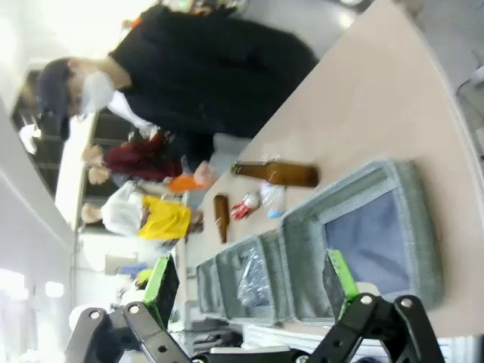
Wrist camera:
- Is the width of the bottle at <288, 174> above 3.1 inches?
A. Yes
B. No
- B
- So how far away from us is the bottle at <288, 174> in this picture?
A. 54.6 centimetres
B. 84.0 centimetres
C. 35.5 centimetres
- A
